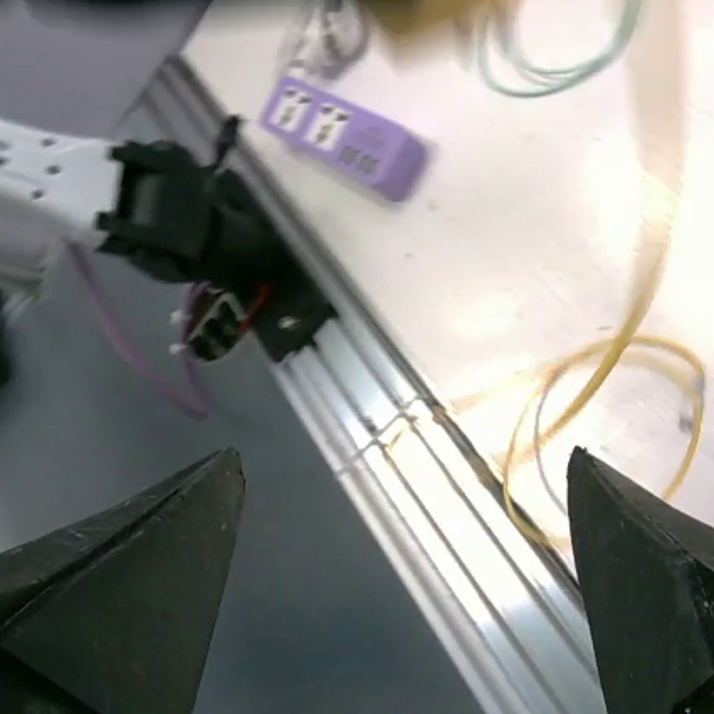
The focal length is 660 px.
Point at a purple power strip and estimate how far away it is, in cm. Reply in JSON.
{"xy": [375, 152], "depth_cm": 48.7}
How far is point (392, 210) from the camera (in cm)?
50.9
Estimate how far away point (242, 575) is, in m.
0.526
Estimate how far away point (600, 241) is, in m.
0.416
